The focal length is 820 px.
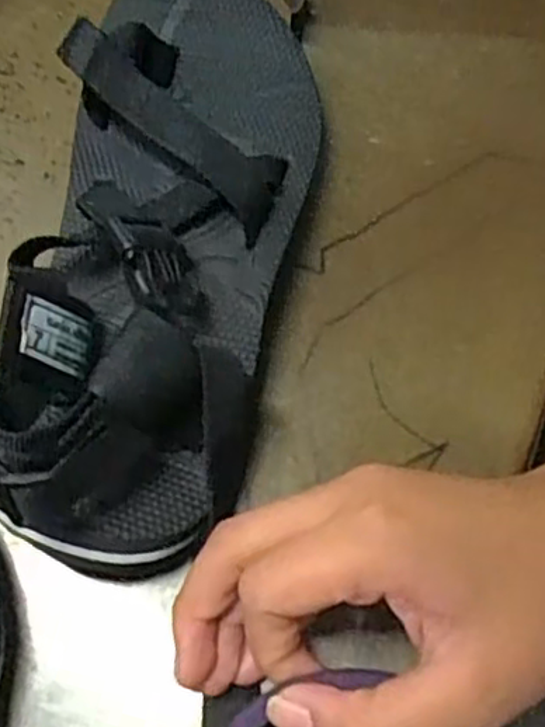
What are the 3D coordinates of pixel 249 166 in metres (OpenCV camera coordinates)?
(-0.009, -0.077, 0.313)

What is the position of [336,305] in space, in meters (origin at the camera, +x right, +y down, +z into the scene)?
(0.026, -0.024, 0.331)

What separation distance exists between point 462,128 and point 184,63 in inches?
5.05

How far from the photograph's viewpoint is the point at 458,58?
0.378 metres

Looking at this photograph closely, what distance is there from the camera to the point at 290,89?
347 millimetres

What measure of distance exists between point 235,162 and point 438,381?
11.5 centimetres

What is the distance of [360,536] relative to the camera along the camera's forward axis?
9.17 inches

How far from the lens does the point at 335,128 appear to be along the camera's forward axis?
359 mm

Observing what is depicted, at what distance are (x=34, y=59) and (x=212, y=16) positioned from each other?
9.9 cm

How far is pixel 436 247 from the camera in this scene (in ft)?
1.137

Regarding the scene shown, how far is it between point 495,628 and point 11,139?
283mm

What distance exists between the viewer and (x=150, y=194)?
314mm

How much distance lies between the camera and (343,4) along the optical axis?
39.6cm

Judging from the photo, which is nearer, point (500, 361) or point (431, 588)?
point (431, 588)

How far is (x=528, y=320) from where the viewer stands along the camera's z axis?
333 millimetres

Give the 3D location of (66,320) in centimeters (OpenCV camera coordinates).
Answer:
(-6.8, -1.4, 26.8)

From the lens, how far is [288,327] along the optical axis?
326mm

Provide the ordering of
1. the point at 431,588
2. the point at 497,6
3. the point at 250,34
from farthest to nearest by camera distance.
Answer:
the point at 497,6
the point at 250,34
the point at 431,588

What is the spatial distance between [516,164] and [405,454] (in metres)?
0.143

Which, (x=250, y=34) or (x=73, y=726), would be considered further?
(x=250, y=34)

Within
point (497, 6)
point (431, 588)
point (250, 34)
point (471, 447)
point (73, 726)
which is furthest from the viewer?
point (497, 6)

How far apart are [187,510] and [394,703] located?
0.084 m

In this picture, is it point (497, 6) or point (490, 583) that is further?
point (497, 6)
